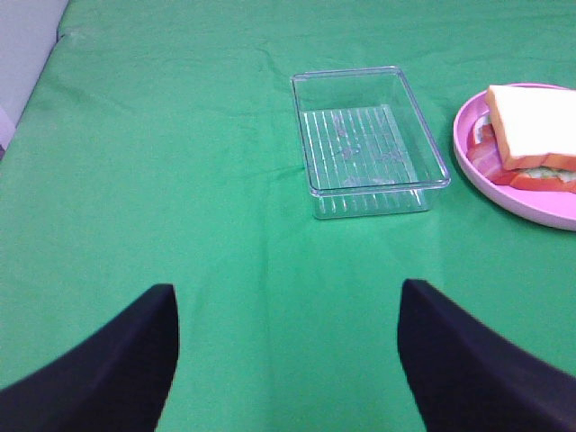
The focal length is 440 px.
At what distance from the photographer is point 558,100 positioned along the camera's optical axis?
47.7cm

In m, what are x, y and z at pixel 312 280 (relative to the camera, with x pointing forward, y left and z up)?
(0.402, -0.024, -0.076)

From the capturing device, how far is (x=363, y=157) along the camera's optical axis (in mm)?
504

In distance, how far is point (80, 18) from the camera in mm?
710

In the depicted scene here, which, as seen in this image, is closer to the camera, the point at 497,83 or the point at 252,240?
the point at 252,240

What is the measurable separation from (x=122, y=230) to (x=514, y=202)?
1.248 ft

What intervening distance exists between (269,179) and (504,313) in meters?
0.26

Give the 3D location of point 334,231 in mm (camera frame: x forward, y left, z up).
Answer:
(437, -47, -35)

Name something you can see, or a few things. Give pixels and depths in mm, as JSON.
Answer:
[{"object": "sandwich", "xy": [530, 136], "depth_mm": 445}, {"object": "plate", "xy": [530, 205], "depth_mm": 420}]

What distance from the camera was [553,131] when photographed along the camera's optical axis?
450 millimetres

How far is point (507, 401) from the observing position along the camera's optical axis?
0.222 ft

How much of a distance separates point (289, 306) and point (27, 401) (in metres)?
0.33

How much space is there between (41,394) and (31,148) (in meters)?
0.52

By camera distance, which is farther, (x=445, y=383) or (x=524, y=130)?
(x=524, y=130)

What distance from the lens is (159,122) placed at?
54.5 cm

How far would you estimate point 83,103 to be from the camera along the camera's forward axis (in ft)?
1.87

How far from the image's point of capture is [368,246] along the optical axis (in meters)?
0.43
